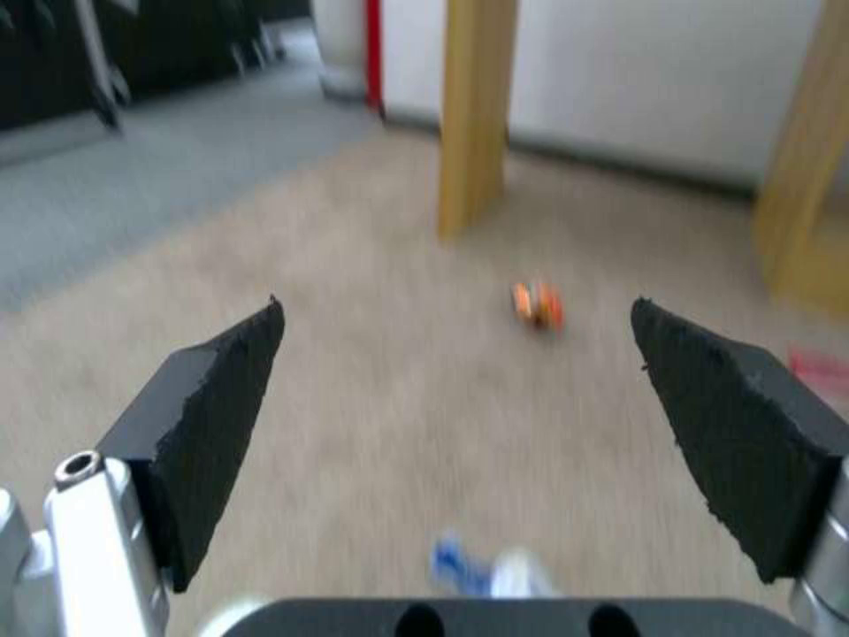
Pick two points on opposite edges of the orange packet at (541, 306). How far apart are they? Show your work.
Real span ~ 7.9 cm
Endpoints: (515, 306), (562, 306)
Apparent span = 562 - 515 = 47 px
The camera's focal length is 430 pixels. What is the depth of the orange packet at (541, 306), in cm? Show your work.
Distance = focal length * real span / apparent span = 430 * 7.9 / 47 = 72.3 cm
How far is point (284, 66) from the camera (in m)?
2.432
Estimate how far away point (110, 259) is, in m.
0.884
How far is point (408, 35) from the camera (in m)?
1.487
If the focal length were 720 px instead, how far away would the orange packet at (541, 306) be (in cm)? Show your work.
Distance = focal length * real span / apparent span = 720 * 7.9 / 47 = 121.0 cm
